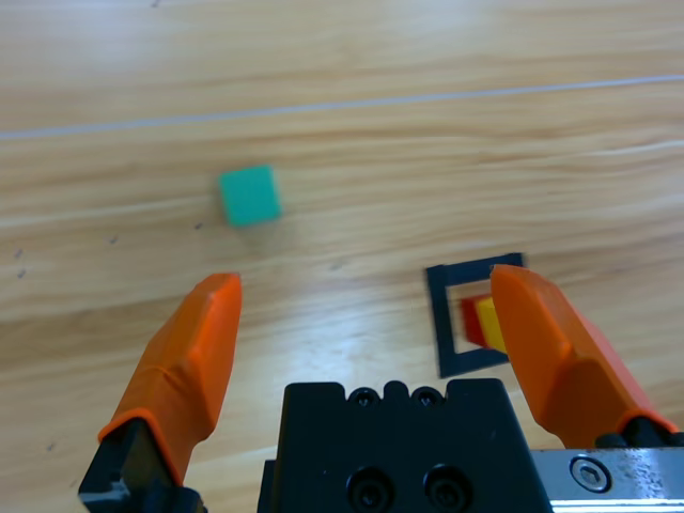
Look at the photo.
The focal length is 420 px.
Camera-to-small matte teal-green cube range?
A: 182 millimeters
B: 315 millimeters
C: 61 millimeters
D: 106 millimeters

B

how wide would u say the small matte teal-green cube is
A: 43 millimeters
B: 27 millimeters

A

